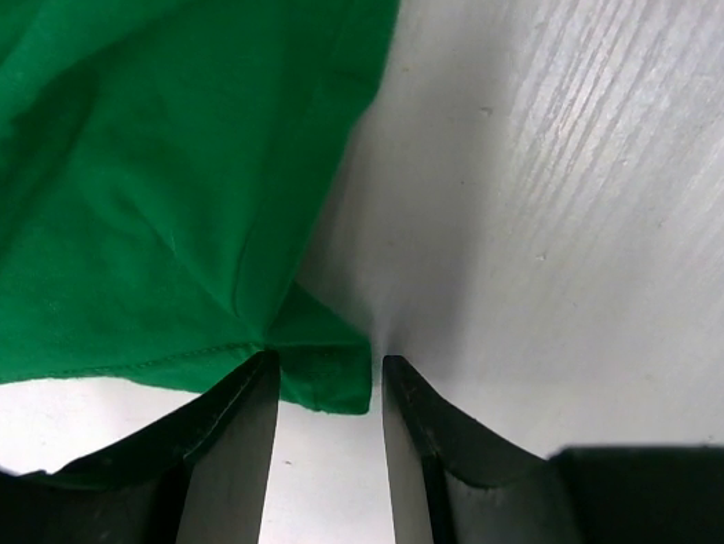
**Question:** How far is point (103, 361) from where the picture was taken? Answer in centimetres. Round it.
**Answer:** 16 centimetres or so.

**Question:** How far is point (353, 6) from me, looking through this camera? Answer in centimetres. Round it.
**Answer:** Roughly 10 centimetres.

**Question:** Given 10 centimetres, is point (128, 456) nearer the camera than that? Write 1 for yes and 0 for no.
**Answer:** 1

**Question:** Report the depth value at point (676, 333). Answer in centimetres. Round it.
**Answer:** Approximately 13 centimetres.

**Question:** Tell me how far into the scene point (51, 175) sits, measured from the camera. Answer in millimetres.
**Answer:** It's about 133 millimetres away.

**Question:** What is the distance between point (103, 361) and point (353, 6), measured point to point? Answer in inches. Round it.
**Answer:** About 5 inches.

